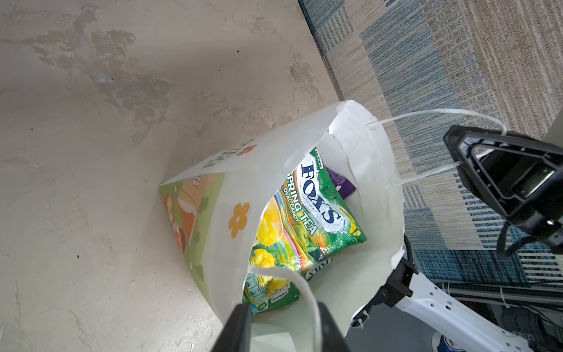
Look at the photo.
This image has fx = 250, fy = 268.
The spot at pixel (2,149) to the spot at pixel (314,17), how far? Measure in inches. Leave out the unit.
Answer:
28.8
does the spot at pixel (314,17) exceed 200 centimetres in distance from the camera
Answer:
Nope
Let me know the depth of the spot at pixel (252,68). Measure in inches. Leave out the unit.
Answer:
20.9
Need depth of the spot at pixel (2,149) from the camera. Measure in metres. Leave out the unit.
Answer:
0.276
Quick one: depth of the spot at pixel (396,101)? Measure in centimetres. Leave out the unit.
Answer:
64.7
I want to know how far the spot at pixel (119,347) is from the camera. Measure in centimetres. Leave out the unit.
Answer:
30.3
